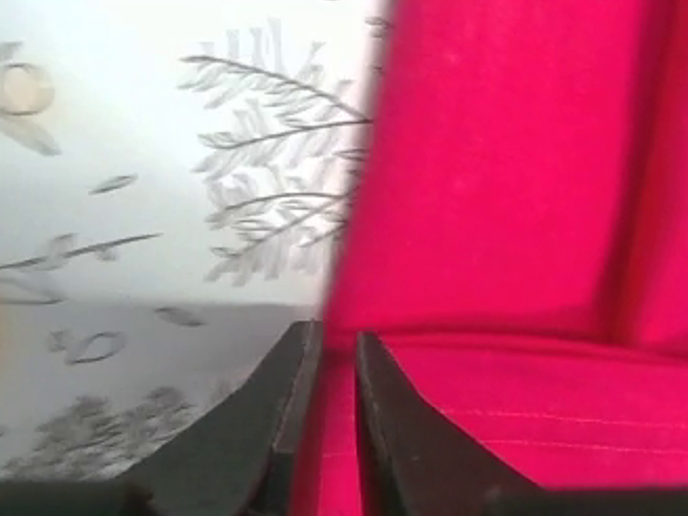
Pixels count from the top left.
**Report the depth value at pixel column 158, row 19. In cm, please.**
~12.9 centimeters.

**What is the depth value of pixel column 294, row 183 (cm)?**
~14.9 centimeters.

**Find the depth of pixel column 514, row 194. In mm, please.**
~172 millimeters.

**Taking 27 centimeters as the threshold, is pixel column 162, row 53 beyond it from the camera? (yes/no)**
No.

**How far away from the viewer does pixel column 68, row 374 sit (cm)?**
~13.6 centimeters.

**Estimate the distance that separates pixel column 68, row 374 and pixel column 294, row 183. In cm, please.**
~5.1 centimeters.

